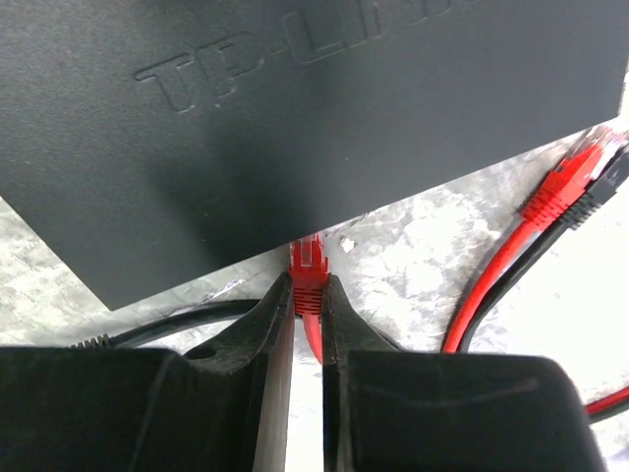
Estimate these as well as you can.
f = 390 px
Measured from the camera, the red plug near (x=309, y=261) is 14 centimeters away.
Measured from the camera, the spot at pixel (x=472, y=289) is 17 centimeters away.
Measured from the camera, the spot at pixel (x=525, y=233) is 15 centimeters away.
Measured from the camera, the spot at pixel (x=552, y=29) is 9 centimeters away.
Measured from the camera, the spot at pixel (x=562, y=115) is 10 centimeters away.
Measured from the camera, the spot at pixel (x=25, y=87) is 7 centimeters away.
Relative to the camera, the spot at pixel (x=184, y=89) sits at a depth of 8 centimeters.
